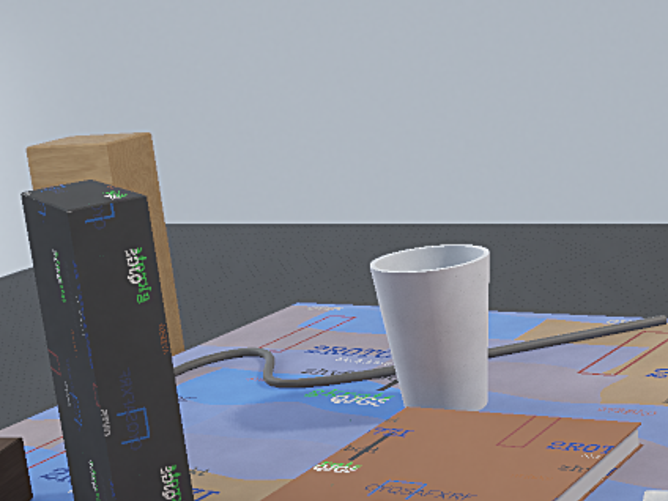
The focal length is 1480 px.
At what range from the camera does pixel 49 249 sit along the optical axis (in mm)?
730

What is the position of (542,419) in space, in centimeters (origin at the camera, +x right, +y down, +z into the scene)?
(11.2, 9.1, 80.4)

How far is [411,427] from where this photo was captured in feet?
2.684

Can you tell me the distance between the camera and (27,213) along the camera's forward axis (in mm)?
760

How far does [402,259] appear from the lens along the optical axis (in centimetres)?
90.3

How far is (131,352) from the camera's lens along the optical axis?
27.63 inches

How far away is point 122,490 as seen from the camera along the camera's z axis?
70.9cm

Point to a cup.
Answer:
[437, 323]

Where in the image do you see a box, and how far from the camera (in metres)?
(111, 359), 0.698 metres

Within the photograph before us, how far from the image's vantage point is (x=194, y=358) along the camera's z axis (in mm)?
1077

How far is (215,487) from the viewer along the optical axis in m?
0.799
